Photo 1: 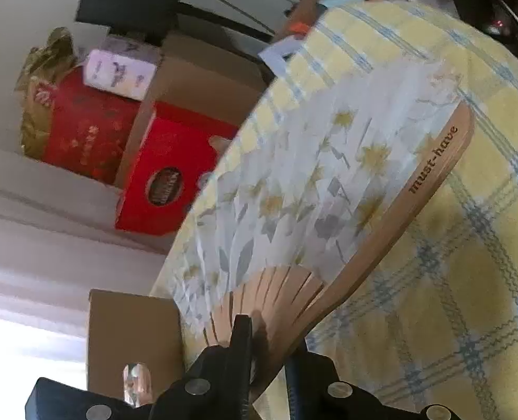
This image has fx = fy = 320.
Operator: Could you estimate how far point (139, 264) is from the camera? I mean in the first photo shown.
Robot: It's roughly 66.1 cm from the lens.
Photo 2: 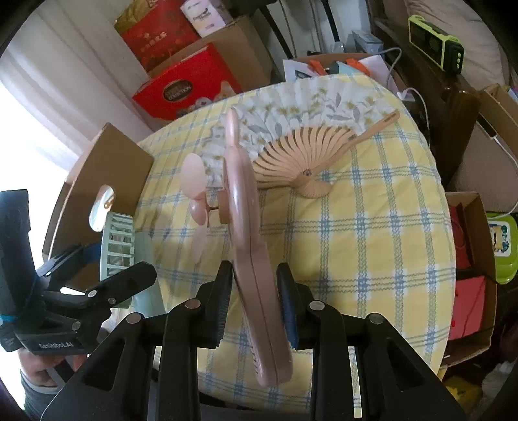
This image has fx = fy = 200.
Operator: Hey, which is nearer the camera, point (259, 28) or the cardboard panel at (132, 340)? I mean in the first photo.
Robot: Looks like the cardboard panel at (132, 340).
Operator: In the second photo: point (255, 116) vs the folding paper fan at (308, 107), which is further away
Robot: Point (255, 116), I'd say.
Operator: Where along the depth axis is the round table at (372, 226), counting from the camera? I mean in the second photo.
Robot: 13.4 cm from the camera.
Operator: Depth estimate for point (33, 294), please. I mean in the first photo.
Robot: Depth: 49.0 cm.
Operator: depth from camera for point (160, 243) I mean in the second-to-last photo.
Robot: Maybe 78.7 cm.
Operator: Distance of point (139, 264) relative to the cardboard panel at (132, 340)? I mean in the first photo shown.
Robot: Straight line: 36.7 cm.
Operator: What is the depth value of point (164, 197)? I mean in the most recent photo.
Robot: I'd estimate 25.1 cm.
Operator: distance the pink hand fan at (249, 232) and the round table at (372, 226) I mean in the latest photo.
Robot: roughly 9.7 cm
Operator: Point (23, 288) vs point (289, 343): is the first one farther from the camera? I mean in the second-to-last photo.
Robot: yes
